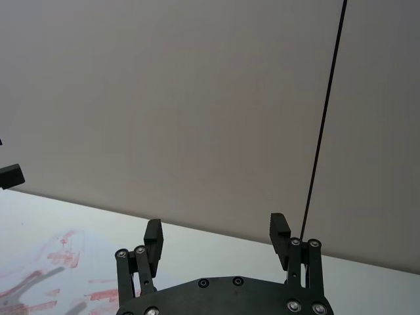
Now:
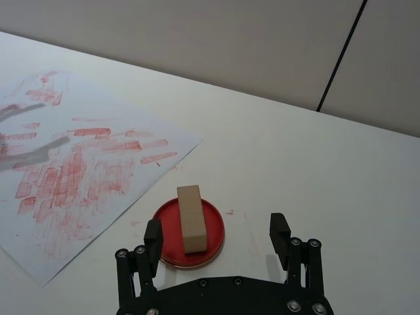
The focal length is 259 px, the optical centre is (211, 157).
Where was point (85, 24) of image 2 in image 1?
[101, 187]
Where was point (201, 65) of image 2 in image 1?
[197, 216]
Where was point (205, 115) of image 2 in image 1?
[204, 265]
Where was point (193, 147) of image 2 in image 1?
hidden
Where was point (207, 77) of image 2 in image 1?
[202, 225]
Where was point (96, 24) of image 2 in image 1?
[110, 187]
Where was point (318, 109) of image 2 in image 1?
hidden
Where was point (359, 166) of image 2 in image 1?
[343, 306]
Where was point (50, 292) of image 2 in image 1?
out of view
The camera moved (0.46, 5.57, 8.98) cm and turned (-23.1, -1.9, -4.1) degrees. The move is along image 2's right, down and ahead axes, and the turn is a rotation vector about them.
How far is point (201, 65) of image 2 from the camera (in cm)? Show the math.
In image 1: (197, 216)
Lens distortion: small
With the camera's turn undone = (197, 216) rotated by (23.1, 1.9, 4.1) degrees = (205, 109)
Shift in y = 109 − 65 = 44 px
Pixels from centre = 109 − 157 = -48 px
Depth = (focal length × move down − pixels from centre × move ahead) ÷ shift = (259 × 5.57 − (-48) × 8.98) ÷ 44 = (1442.63 − (-431.04)) ÷ 44 = 1873.67 ÷ 44 = 42.6 cm
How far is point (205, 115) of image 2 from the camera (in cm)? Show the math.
In image 1: (204, 265)
Lens distortion: small
With the camera's turn undone = (204, 265) rotated by (23.1, 1.9, 4.1) degrees = (209, 155)
Shift in y = 155 − 115 = 40 px
Pixels from centre = 155 − 157 = -2 px
Depth = (focal length × move down − pixels from centre × move ahead) ÷ shift = (259 × 5.57 − (-2) × 8.98) ÷ 40 = (1442.63 − (-17.96)) ÷ 40 = 1460.59 ÷ 40 = 36.5 cm
